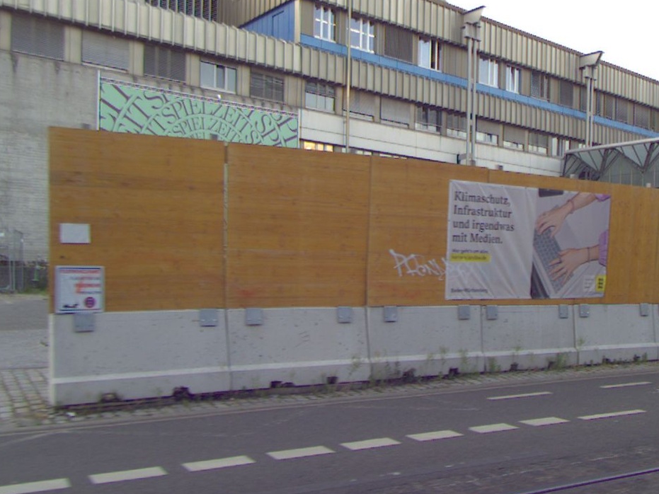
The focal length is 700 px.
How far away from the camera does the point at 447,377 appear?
9.92 m

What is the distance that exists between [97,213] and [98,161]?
1.85 ft

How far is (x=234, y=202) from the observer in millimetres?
8871

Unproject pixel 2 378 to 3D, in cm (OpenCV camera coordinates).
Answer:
(-408, 160, 901)

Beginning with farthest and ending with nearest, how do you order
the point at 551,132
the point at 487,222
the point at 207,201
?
the point at 551,132 > the point at 487,222 > the point at 207,201

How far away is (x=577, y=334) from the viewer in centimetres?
1136

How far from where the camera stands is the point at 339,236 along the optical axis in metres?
9.47

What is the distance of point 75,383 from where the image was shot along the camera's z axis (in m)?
7.88

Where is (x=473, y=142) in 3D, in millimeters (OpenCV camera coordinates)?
(8717, -5993, 41470)

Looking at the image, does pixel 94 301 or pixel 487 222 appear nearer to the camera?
pixel 94 301

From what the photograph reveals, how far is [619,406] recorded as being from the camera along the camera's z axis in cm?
747

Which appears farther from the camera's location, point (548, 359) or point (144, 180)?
point (548, 359)

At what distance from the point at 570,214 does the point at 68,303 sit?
25.5ft

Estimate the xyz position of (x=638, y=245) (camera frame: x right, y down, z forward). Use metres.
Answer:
(5.54, -0.03, 12.16)

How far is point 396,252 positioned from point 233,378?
288 cm

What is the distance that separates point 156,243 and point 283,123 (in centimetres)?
2569

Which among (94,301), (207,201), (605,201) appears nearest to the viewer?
(94,301)

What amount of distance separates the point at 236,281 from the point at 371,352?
213 centimetres

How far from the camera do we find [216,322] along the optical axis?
28.6ft

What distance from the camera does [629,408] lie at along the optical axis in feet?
24.5

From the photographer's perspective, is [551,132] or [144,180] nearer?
[144,180]

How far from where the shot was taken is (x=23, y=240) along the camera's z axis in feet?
88.6

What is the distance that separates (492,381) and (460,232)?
2.19 metres
